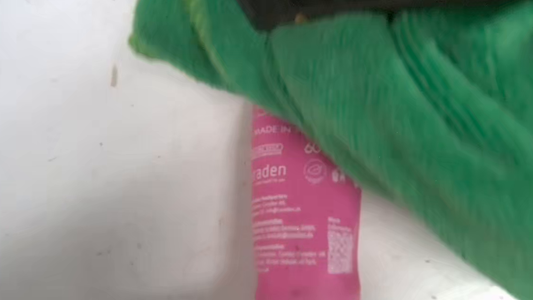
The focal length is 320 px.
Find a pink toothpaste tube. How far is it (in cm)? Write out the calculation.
Position in the image: (304, 195)
Endpoints: (255, 264), (356, 264)
Span in the image = 356 - 255 = 101 px
Real span ≈ 2.8 cm
Distance from the camera = focal length * real span / span in the image = 320 * 2.8 / 101 = 8.9 cm
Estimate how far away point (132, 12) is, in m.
0.12
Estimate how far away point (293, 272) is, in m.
0.08
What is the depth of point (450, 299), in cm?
10.1
